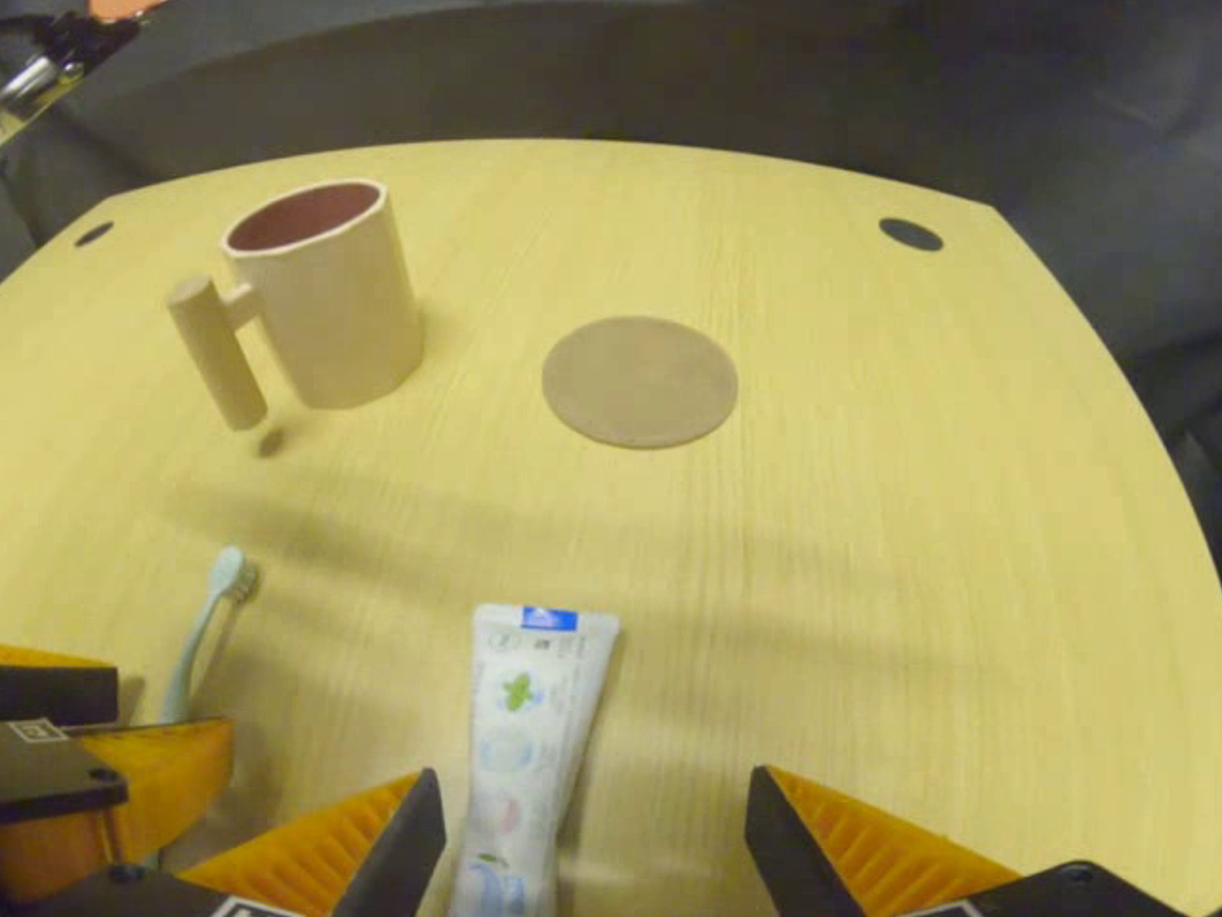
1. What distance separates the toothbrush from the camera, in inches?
Roughly 8.0 in
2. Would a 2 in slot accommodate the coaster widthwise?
Nope
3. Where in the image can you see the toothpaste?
(520, 803)
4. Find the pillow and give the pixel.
I can't find the pillow in this picture.
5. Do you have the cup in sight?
Yep
